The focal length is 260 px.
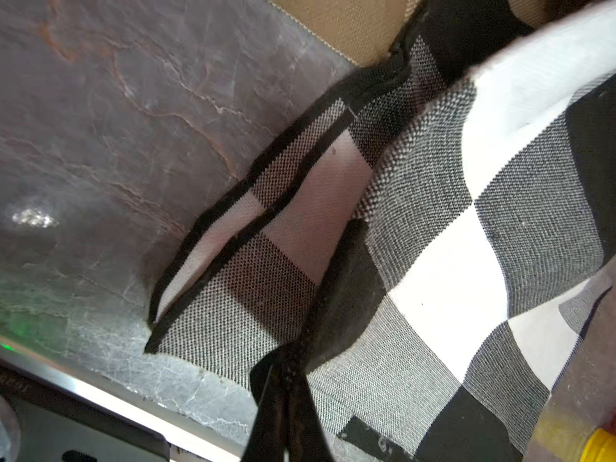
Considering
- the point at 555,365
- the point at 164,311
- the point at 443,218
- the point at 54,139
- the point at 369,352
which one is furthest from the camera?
the point at 555,365

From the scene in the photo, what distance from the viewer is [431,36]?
0.167 m

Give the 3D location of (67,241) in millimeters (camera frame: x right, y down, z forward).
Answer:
(-106, 4, 105)

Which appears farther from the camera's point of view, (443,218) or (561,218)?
(561,218)

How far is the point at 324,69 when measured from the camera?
0.147 meters

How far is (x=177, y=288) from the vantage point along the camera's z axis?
5.12 inches

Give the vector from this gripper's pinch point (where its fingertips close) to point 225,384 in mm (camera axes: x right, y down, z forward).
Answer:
(-43, 38, 59)

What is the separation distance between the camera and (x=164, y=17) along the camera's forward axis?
108 millimetres

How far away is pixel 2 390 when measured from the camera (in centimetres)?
9.8

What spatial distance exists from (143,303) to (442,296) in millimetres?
194

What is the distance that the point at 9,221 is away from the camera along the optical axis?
0.095 m

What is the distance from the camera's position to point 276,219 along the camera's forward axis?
14.7cm

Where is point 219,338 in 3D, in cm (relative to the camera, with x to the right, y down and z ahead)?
(-5.0, 5.7, 14.2)

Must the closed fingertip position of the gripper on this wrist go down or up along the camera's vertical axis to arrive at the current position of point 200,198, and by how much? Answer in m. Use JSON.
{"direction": "up", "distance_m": 0.065}

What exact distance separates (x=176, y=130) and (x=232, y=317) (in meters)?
0.096

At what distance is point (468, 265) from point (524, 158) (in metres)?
0.070

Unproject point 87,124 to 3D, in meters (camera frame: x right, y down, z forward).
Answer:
(-0.093, -0.042, 0.101)

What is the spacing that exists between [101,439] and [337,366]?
5.33 inches

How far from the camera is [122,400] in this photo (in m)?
0.127

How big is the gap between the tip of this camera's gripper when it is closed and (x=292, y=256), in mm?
68

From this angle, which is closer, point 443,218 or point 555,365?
point 443,218

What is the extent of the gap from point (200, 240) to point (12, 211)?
0.074 m

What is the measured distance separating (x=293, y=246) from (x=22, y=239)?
0.404ft

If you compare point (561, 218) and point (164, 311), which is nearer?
point (164, 311)

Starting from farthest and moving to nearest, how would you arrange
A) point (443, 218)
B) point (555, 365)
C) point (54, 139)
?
point (555, 365), point (443, 218), point (54, 139)

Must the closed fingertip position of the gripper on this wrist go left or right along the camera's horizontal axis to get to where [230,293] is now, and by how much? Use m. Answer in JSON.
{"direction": "left", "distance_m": 0.035}

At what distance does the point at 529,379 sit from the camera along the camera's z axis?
0.301 metres
